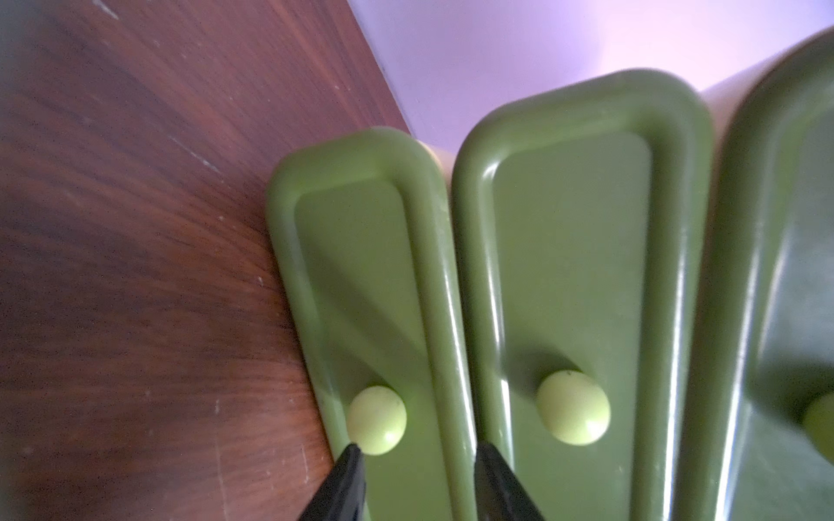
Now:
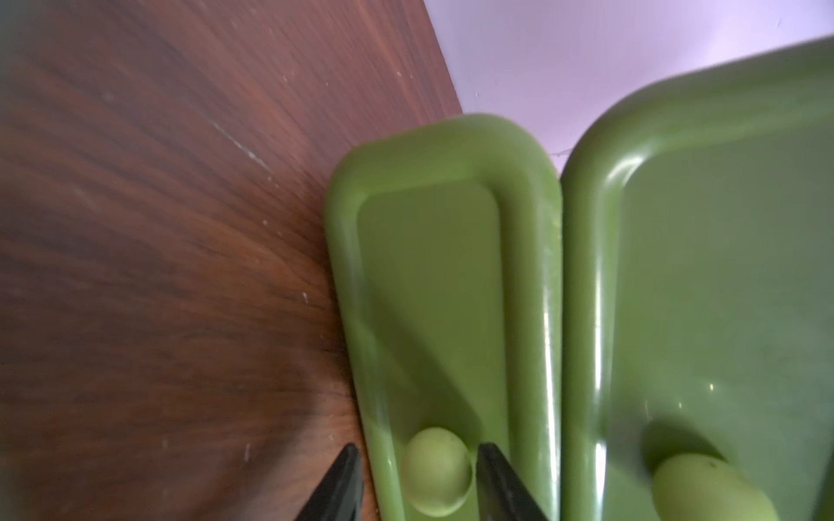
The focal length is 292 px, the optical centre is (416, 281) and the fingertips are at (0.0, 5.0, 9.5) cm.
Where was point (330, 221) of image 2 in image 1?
[271, 216]
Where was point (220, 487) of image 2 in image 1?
[196, 433]
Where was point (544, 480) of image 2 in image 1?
[460, 413]
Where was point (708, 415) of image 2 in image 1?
[570, 343]
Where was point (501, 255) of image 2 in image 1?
[410, 233]
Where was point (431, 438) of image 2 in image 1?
[370, 394]
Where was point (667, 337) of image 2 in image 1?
[536, 287]
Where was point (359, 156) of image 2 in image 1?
[292, 162]
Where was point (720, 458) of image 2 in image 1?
[577, 370]
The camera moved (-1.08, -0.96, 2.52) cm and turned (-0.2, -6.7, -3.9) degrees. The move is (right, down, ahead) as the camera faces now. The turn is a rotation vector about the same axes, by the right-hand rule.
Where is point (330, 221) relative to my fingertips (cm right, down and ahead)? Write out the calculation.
Same point in image 1: (271, 216)
Lens distortion: small, but non-square pixels can throw off triangulation
Depth by eye: about 9.4 cm
Right of the camera = (x - centre x) * depth / focal length = (330 - 416) * 9.4 / 292 = -2.8 cm
Down from the camera = (y - centre y) * depth / focal length = (221 - 281) * 9.4 / 292 = -1.9 cm
Offset = (right, down, depth) - fingertips = (-2.8, -1.9, 9.4) - (0.0, 5.0, 9.5) = (-2.8, -6.9, -0.1) cm
Would the fingertips close on that exact spot? no
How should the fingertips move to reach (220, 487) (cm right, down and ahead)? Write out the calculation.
Same point in image 1: (196, 433)
Lens distortion: small
Corrected for the turn = (196, 433) rotated by (0.2, 6.7, 3.9) degrees = (237, 407)
Parallax in y = 407 - 487 = -80 px
Pixels from centre = 407 - 281 = 126 px
Depth = (focal length * move down - pixels from centre * move ahead) / parallax = (292 * (-0.96) - 126 * 2.52) / (-80) = (-280.32 - 317.52) / (-80) = -597.84 / (-80) = 7.5 cm
Right of the camera: about -5.0 cm
Down from the camera: about 4.9 cm
Offset = (right, down, depth) - fingertips = (-5.0, 4.9, 7.5) - (0.0, 5.0, 9.5) = (-5.0, -0.1, -2.0) cm
Would the fingertips close on that exact spot? no
